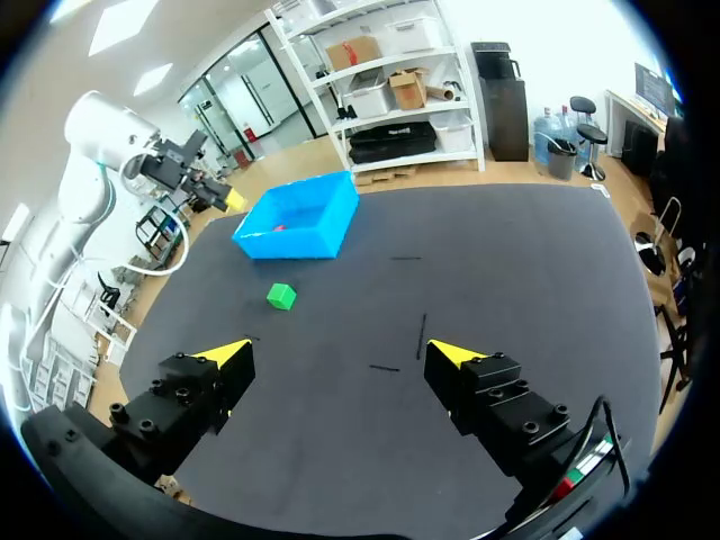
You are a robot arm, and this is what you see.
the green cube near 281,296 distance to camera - 0.354 m
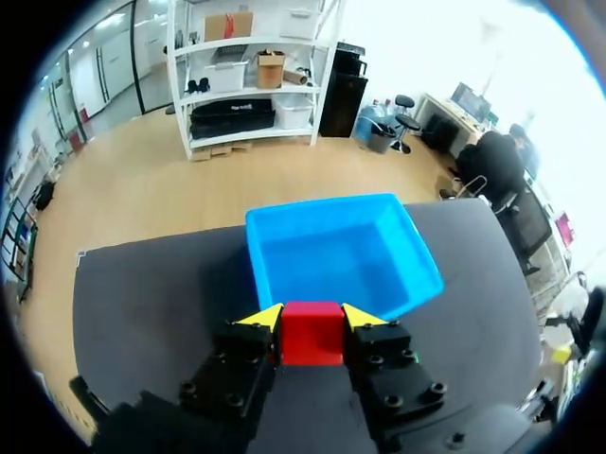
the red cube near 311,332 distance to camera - 0.093 m
